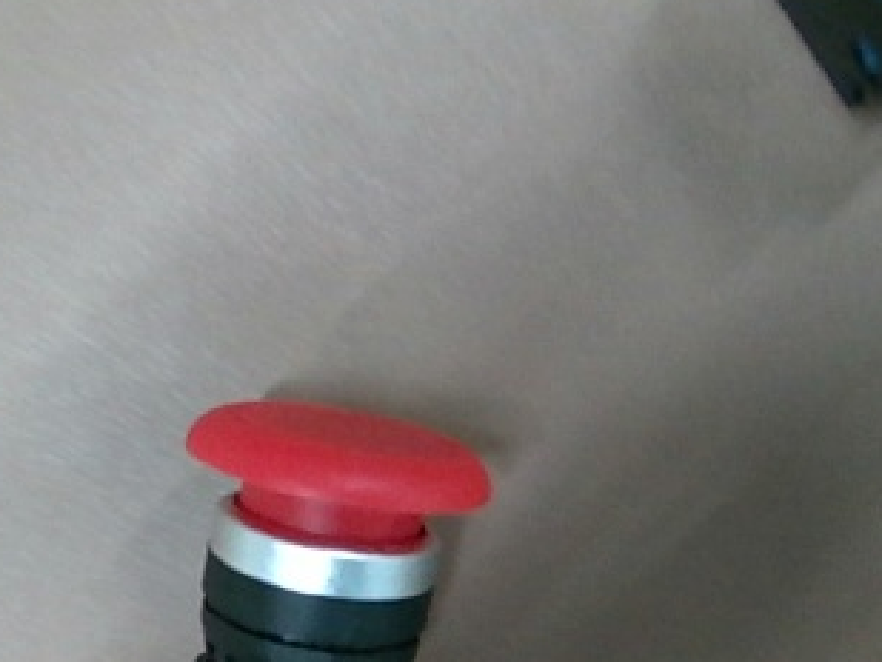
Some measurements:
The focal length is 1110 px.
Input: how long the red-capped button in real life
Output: 1.4 in.
